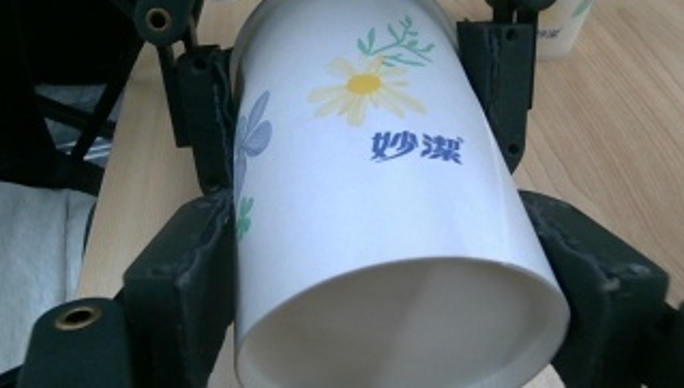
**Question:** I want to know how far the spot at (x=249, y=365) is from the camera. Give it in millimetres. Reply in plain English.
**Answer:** 72 millimetres or so.

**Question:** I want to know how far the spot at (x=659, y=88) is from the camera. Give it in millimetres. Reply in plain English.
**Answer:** 266 millimetres or so.

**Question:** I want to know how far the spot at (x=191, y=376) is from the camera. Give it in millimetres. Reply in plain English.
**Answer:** 68 millimetres or so.

